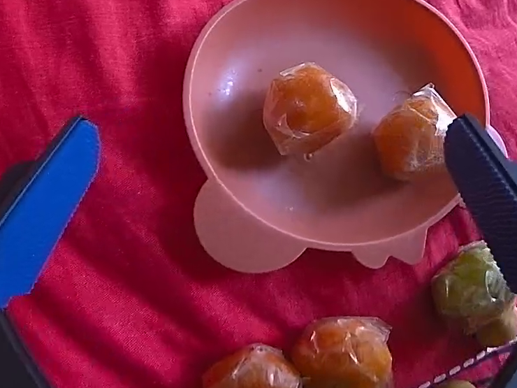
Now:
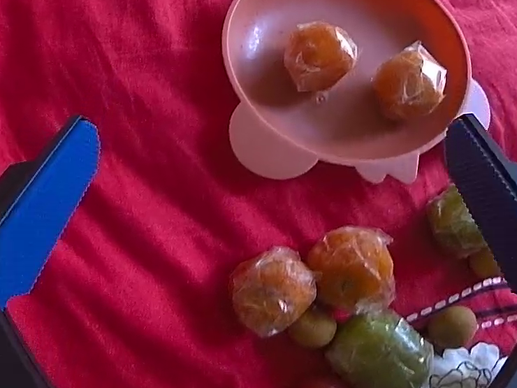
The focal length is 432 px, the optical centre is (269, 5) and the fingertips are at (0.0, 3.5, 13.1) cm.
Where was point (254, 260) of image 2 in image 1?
[231, 364]
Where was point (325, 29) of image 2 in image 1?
[317, 78]
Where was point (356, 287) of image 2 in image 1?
out of view
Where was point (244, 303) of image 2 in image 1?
out of view
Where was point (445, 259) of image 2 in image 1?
[448, 332]
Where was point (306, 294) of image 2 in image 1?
out of view
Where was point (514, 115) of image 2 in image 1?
out of view
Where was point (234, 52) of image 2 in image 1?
[199, 106]
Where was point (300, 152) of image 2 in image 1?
[284, 238]
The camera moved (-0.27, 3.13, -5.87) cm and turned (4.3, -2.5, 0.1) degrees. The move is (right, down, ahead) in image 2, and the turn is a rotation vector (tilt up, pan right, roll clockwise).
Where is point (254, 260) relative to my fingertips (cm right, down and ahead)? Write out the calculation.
In image 1: (231, 364)
Lens distortion: too large to triangulate
Depth by eye ≈ 16.9 cm
Right of the camera ≈ -0.6 cm
Down from the camera ≈ 11.4 cm
Offset = (right, down, depth) - fingertips = (-0.6, 11.4, 16.9) - (0.0, 3.5, 13.1) = (-0.6, 7.9, 3.8) cm
Would closing now pinch that exact spot? no
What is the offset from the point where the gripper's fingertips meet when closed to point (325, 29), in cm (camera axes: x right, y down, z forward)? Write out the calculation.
In image 1: (317, 78)
Lens distortion: small
Without the rotation = (317, 78) rotated by (-4.3, 2.5, -0.1) degrees = (337, 112)
Parallax in y = 112 - 29 = 83 px
Pixels from centre = 112 - 5 = 107 px
Depth = (focal length × move down - pixels from centre × move ahead) / parallax = (432 × 3.13 - 107 × (-5.87)) / 83 = (1352.16 - (-628.09)) / 83 = 1980.25 / 83 = 23.9 cm
Right of the camera = (x - centre x) × depth / focal length = (325 - 269) × 23.9 / 432 = 3.1 cm
Down from the camera = (y - centre y) × depth / focal length = (29 - 5) × 23.9 / 432 = 1.3 cm
Offset = (right, down, depth) - fingertips = (3.1, 1.3, 23.9) - (0.0, 3.5, 13.1) = (3.1, -2.2, 10.8) cm
Would closing now pinch that exact spot? no
